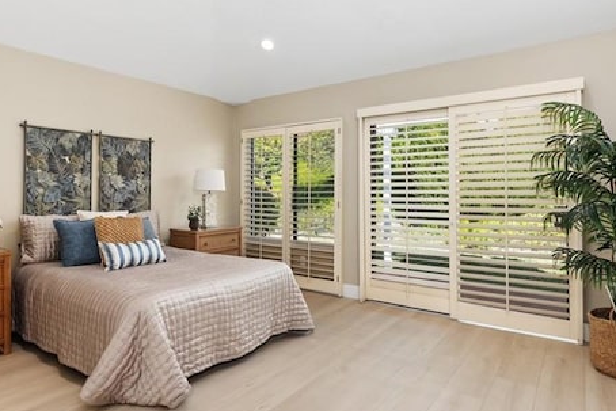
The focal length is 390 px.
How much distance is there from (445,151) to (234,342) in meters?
2.62

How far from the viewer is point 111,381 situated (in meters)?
2.02

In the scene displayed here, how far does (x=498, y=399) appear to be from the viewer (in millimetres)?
2350

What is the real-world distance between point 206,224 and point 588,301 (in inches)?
152

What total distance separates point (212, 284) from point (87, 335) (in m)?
0.82

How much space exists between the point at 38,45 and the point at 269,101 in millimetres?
2632

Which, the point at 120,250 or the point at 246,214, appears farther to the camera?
the point at 246,214

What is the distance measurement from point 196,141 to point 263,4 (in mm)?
2111

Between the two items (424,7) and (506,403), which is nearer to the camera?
(506,403)

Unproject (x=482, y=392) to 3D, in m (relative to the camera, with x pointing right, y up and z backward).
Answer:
(1.03, -1.11, -2.42)

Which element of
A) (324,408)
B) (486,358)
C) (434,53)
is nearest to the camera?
(324,408)

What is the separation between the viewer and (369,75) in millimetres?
4269

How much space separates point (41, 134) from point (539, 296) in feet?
15.0

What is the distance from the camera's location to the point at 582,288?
3.28m

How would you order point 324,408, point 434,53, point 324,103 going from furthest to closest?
point 324,103, point 434,53, point 324,408

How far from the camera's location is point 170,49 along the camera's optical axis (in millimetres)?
3782

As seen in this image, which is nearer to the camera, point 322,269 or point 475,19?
point 475,19

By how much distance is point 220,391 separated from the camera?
7.54 ft

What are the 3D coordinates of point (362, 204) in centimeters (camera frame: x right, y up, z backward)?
(58, 2, -432)

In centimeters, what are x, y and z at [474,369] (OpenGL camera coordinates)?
(111, -111, -274)

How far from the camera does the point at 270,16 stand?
11.2 feet

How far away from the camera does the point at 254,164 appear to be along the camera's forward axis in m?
5.18

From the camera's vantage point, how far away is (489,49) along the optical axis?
3.58 m
